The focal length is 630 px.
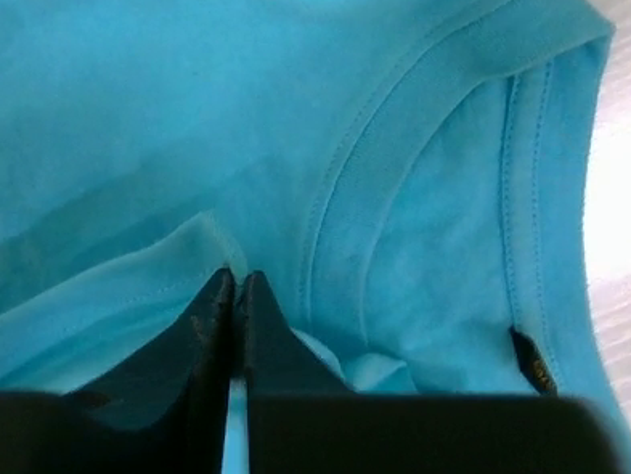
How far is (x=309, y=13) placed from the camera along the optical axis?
160mm

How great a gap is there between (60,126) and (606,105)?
0.15 metres

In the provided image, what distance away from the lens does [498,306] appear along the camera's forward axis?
191 millimetres

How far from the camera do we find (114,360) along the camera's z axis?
19.5cm

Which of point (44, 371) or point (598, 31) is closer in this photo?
point (598, 31)

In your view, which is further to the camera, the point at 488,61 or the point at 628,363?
the point at 628,363

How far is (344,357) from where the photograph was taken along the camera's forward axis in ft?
0.64

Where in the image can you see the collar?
[419,106]

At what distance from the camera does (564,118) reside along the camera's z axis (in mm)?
173

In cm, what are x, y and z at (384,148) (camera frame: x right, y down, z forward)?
(1.9, -2.4, 17.4)

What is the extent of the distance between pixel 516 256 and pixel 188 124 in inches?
3.96

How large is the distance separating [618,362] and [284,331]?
0.14 m

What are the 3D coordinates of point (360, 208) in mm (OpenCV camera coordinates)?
(12, -8, 180)

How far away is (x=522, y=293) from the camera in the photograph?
19.0 cm

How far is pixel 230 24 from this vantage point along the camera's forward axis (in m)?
0.16

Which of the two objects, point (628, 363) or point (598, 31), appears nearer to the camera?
point (598, 31)

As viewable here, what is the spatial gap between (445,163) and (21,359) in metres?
0.14

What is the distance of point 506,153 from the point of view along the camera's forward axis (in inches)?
6.89
